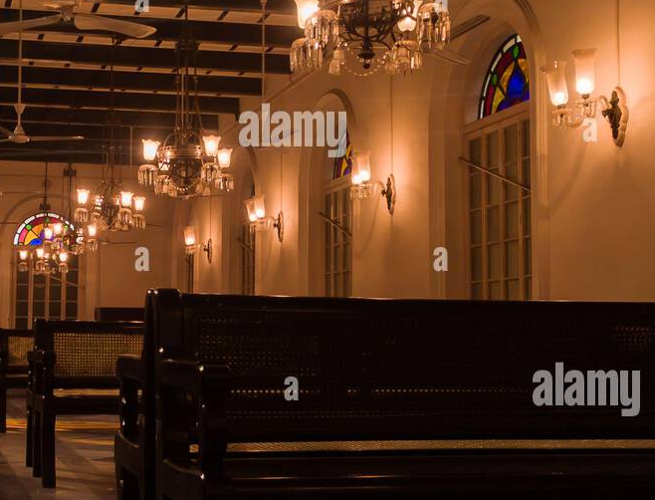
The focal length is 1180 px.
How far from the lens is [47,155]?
2245 cm

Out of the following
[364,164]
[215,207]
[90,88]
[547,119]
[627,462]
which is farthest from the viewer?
[215,207]

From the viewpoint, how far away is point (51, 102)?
18657 millimetres

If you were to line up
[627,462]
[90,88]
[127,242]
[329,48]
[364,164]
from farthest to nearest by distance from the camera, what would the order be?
[127,242] → [90,88] → [364,164] → [329,48] → [627,462]

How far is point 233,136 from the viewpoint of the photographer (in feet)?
61.8

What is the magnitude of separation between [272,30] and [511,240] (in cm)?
586

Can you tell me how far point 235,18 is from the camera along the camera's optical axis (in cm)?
1429

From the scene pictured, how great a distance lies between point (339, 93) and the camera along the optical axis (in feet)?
45.7

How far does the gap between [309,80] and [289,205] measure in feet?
5.79

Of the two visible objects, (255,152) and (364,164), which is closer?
(364,164)

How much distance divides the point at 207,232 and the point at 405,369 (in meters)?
18.0

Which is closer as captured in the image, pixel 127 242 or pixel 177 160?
pixel 177 160

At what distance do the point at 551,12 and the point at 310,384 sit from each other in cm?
699

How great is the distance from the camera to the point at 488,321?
2815 millimetres

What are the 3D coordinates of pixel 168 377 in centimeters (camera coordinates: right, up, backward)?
(-33, -27, -246)

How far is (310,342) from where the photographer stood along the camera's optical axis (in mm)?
2719

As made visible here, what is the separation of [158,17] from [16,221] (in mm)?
10454

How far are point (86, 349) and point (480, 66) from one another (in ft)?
19.0

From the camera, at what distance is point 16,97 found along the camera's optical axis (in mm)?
18543

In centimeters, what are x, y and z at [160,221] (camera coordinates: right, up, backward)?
(-340, 58, -2389)

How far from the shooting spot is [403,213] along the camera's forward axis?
11997 mm

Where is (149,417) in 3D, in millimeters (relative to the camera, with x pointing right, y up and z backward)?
(-404, -380, -2692)

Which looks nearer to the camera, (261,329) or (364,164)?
(261,329)
